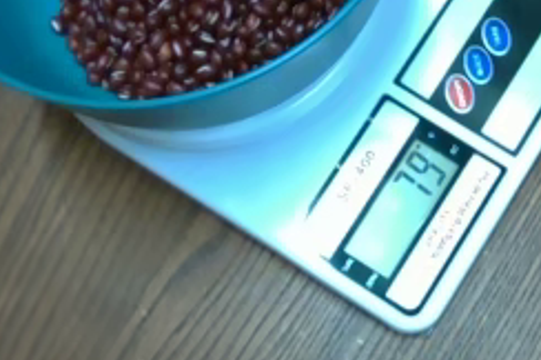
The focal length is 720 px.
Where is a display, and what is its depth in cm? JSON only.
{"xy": [420, 181], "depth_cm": 27.6}
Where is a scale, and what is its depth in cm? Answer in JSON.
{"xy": [364, 176], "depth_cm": 27.6}
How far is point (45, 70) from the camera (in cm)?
25.4
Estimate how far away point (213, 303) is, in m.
0.288
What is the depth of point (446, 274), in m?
0.269
